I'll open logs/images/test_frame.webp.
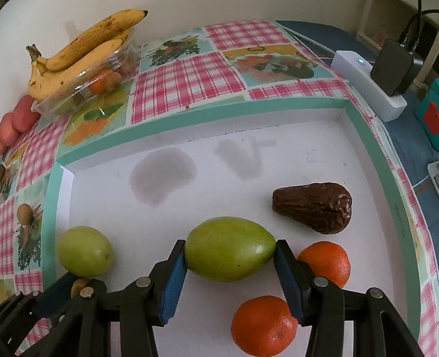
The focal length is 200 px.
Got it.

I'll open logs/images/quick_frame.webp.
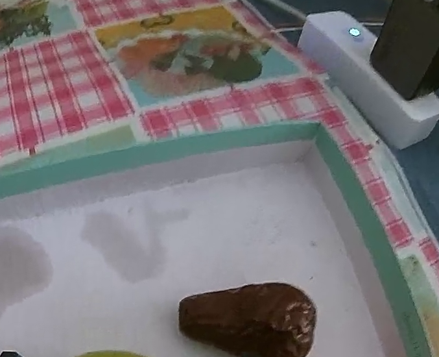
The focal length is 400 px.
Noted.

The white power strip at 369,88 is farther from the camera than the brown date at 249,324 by 4.5 in.
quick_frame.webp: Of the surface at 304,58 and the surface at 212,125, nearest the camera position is the surface at 212,125.
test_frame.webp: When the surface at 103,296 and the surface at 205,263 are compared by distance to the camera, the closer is the surface at 103,296.
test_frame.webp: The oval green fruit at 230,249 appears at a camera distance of 3.7 in.
